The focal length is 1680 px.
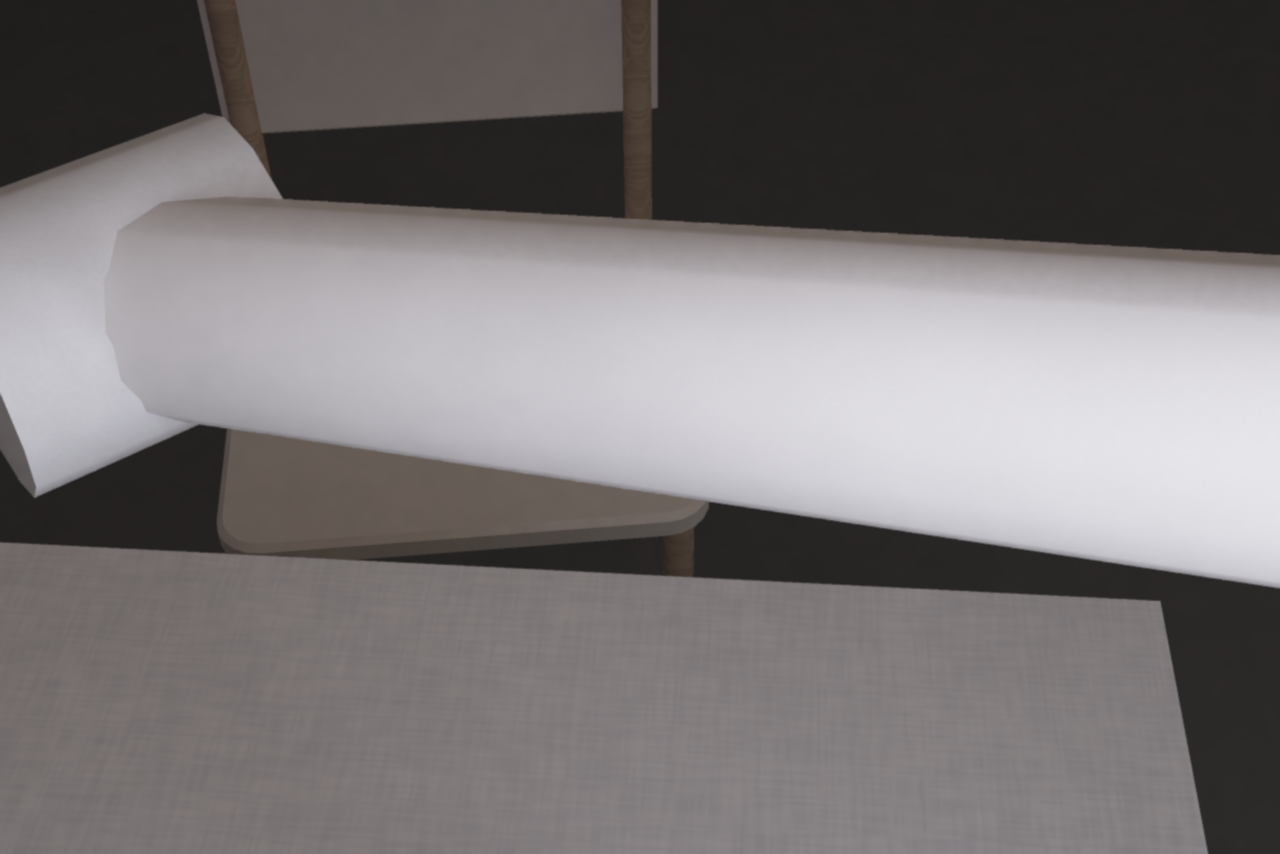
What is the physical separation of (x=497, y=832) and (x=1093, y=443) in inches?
26.09

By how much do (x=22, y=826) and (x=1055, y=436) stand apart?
2.485ft

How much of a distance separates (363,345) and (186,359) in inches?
2.06

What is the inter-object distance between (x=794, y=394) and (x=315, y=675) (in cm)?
70.7

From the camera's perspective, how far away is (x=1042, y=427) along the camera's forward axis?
27.2cm

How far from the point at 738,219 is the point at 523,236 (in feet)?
7.264

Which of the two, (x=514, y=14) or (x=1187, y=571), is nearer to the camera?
(x=1187, y=571)

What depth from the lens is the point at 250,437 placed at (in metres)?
1.554

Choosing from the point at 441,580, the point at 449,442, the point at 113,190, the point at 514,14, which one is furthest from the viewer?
the point at 514,14

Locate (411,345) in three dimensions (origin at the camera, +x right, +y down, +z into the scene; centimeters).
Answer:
(-4.6, -1.6, 33.8)

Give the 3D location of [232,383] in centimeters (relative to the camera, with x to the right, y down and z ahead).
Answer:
(-8.9, -1.0, 36.8)

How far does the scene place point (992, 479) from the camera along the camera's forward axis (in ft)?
0.919

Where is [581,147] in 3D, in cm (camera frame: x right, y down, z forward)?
(-9.3, -44.4, 266.2)

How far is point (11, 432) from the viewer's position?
389mm

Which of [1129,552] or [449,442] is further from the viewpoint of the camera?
[449,442]

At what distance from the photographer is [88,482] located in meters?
2.150

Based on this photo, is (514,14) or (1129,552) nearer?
(1129,552)

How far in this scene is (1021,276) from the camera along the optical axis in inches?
11.15

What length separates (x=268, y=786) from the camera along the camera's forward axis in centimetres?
90.0

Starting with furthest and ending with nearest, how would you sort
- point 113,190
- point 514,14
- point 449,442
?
point 514,14 > point 113,190 > point 449,442

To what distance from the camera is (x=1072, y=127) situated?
2690 millimetres

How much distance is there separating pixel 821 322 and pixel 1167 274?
0.191ft

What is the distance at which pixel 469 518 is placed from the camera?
148.0 cm
